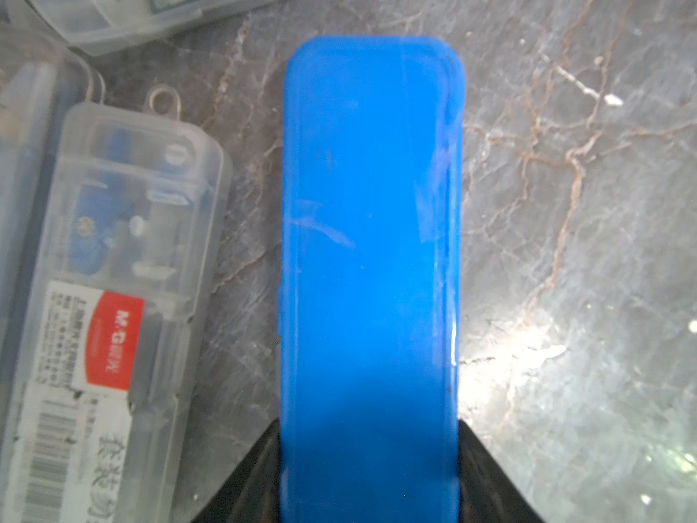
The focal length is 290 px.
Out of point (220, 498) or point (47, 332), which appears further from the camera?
point (47, 332)

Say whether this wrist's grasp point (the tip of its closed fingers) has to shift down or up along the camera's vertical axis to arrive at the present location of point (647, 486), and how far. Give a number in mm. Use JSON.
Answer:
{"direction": "down", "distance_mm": 21}

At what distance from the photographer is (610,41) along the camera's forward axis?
3.69 inches

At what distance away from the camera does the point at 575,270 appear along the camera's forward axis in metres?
0.094

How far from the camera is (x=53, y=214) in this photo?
0.090 meters

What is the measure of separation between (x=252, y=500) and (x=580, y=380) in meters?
0.105

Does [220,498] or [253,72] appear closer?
[220,498]

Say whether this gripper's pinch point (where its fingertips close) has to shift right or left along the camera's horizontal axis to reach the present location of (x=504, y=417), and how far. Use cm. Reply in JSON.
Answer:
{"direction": "right", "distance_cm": 4.6}

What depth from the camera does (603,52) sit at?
0.308 ft

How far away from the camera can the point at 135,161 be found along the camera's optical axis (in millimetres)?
87

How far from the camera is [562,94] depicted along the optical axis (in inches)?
3.72

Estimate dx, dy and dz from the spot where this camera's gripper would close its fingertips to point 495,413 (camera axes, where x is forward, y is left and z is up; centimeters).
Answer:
(0.1, -4.3, 0.3)

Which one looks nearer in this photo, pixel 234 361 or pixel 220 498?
pixel 220 498

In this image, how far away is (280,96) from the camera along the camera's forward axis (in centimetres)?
10.0

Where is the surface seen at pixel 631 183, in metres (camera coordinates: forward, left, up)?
(0.093, -0.097, 0.025)

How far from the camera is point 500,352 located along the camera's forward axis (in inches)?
3.75

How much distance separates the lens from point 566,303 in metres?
0.094

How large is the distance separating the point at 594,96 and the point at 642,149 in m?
0.024

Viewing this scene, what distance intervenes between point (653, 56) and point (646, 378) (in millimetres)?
103

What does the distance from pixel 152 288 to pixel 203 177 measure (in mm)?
32

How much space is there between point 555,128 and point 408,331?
0.082 m

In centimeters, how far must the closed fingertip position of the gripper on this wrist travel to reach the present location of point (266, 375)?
3.8

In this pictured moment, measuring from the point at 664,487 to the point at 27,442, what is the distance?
19.9 centimetres

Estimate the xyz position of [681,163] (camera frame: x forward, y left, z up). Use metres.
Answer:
(0.092, -0.114, 0.031)

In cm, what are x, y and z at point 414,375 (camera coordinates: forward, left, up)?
(7.8, -1.8, -2.9)
